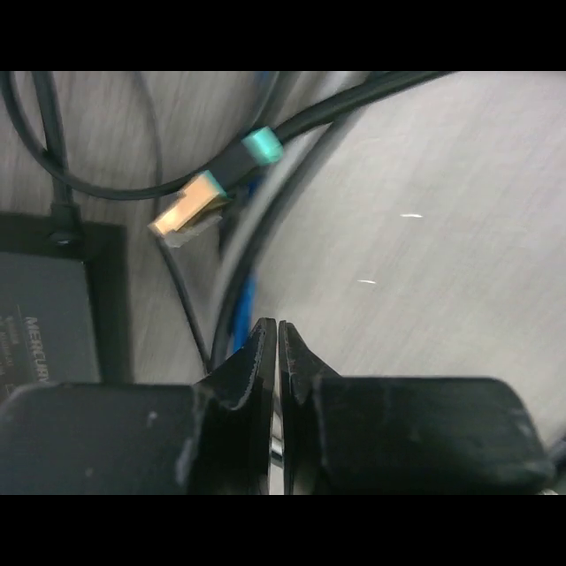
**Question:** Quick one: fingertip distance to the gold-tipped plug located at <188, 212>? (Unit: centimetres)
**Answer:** 6.2 cm

